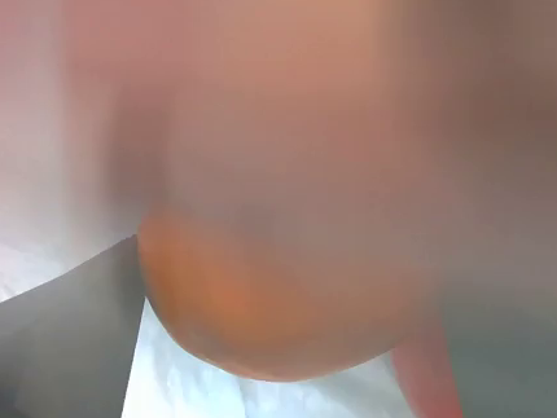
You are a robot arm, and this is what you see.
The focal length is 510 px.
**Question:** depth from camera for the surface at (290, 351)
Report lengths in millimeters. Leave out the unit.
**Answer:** 131

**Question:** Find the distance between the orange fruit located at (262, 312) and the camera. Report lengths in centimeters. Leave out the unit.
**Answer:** 13.1

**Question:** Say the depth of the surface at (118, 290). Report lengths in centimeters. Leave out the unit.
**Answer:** 12.4

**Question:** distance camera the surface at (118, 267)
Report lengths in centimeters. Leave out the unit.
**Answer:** 12.5

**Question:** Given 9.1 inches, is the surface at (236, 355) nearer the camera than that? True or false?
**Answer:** true

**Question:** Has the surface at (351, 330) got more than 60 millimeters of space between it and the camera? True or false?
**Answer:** true

